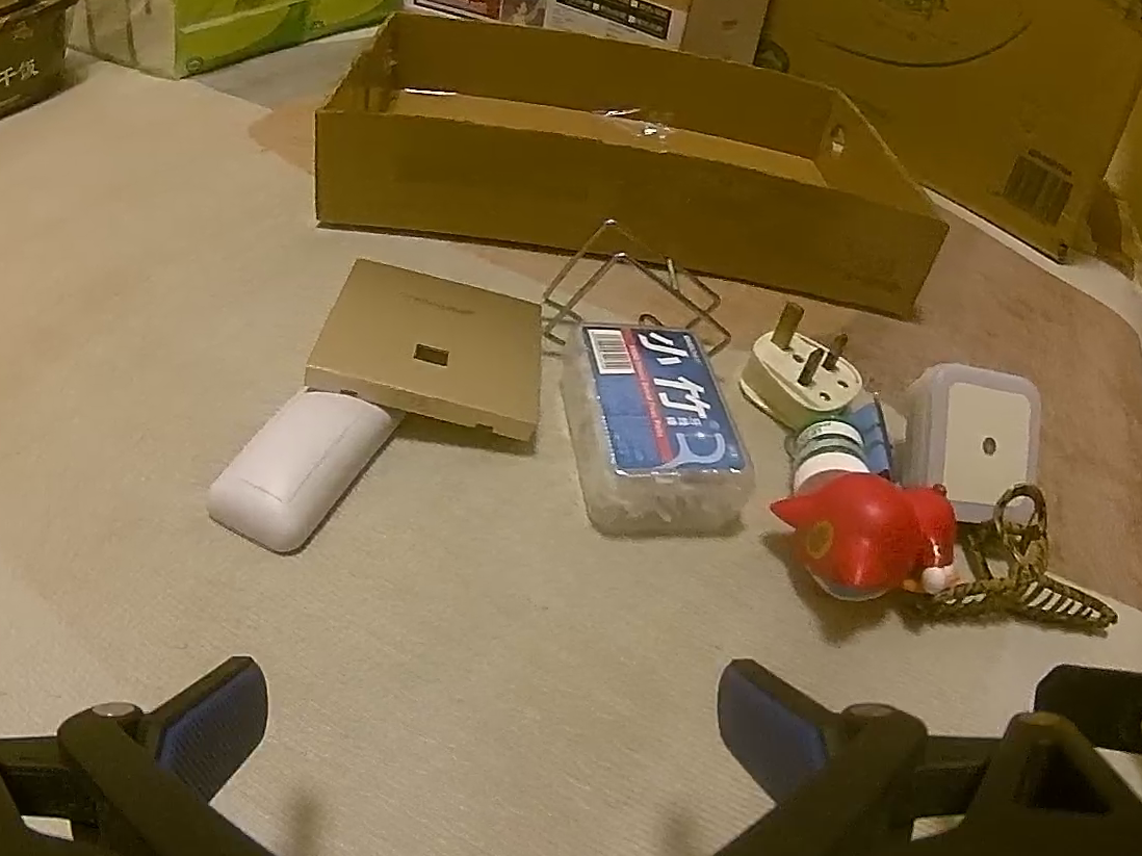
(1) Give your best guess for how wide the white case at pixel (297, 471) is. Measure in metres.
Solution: Approx. 0.04 m
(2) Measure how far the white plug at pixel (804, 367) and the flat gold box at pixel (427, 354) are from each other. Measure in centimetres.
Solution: Approx. 17 cm
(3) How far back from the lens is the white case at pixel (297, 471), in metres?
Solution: Approx. 0.25 m
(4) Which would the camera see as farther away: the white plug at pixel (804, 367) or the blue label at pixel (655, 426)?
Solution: The white plug
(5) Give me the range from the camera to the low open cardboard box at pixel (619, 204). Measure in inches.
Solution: Approx. 14 in
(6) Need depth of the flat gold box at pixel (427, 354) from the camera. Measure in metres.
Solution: Approx. 0.29 m
